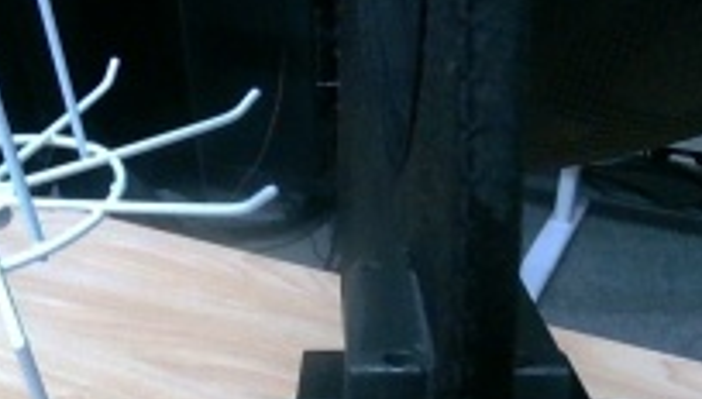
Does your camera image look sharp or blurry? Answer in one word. Blurry
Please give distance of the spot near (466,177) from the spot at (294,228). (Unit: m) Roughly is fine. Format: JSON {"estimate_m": 1.7}
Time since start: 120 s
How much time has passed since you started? 120 seconds
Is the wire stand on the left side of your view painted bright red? No, the wire stand is white.
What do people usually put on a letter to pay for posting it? A postage stamp
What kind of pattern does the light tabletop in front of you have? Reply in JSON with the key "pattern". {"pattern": "wood grain"}
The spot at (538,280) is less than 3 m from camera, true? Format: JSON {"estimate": true}
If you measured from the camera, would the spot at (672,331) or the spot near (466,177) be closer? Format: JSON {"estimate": "spot near (466,177)"}
